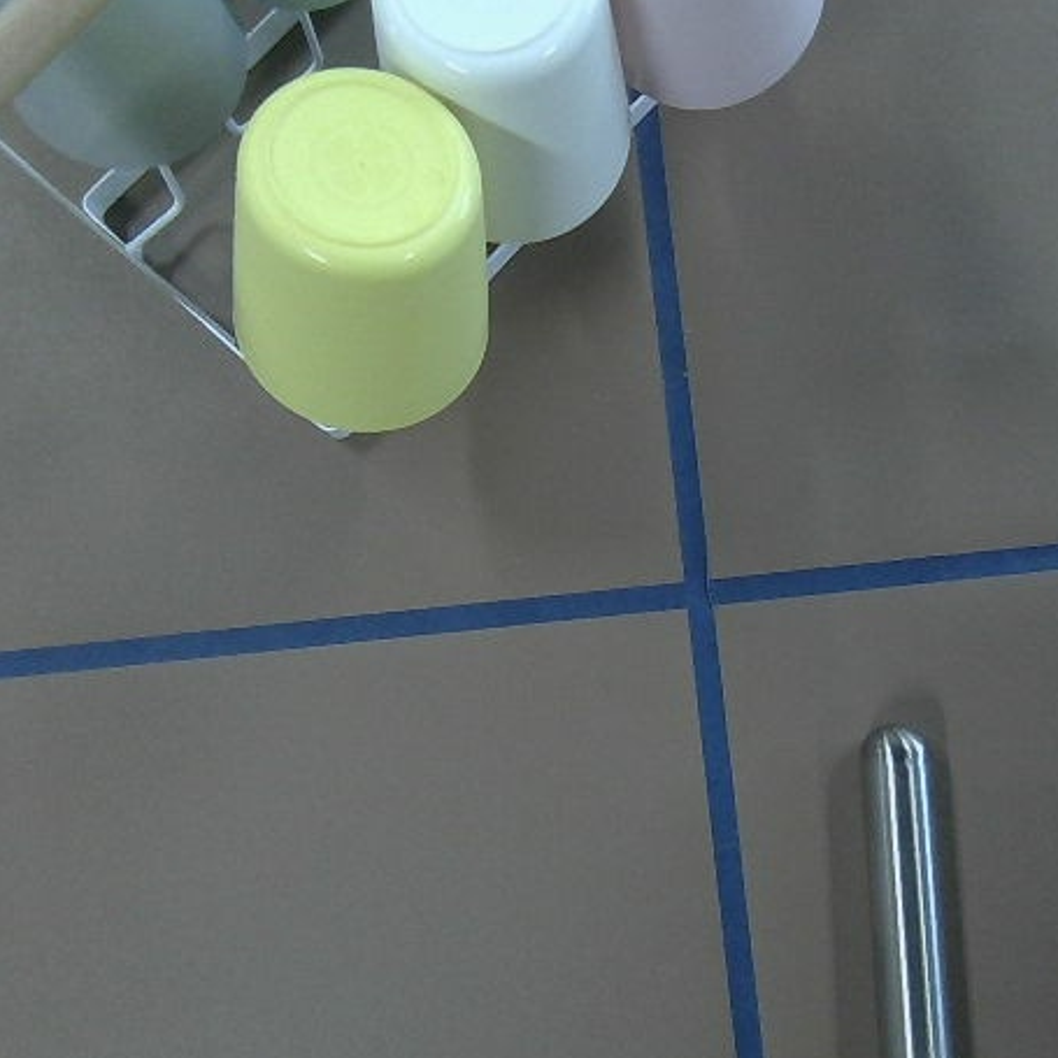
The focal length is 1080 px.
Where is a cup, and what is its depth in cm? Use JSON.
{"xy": [361, 263], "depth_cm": 25.4}
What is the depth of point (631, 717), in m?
0.400
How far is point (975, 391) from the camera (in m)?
0.412
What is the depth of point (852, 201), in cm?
41.8
